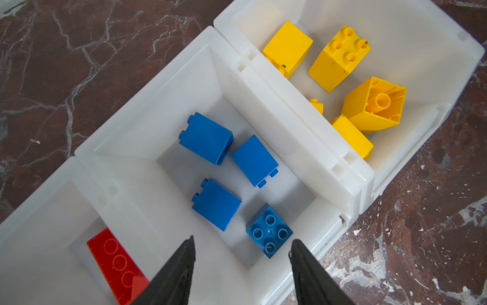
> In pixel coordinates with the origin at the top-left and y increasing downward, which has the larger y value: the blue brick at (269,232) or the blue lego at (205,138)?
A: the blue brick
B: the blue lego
A: the blue brick
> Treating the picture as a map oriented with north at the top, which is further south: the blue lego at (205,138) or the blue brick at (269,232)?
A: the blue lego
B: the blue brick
B: the blue brick
